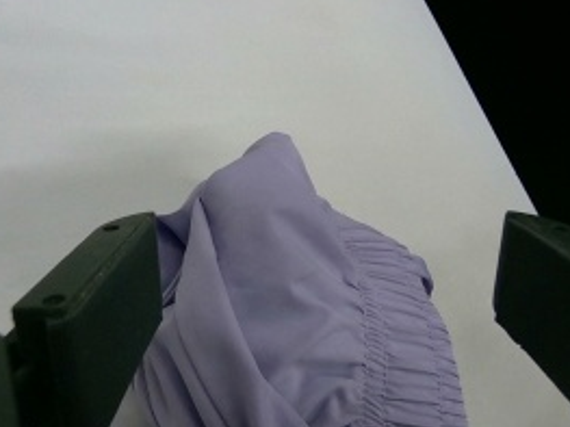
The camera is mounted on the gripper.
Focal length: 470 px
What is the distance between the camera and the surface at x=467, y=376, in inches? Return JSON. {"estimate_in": 11.8}
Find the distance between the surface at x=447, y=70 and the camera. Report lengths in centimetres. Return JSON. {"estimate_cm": 49.6}
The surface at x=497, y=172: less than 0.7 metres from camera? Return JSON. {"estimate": true}
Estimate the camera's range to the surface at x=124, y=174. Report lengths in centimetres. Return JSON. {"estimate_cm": 20.0}
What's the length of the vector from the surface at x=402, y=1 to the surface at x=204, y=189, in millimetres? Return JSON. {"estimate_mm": 434}
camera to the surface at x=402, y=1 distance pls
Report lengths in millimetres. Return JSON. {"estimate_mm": 488}
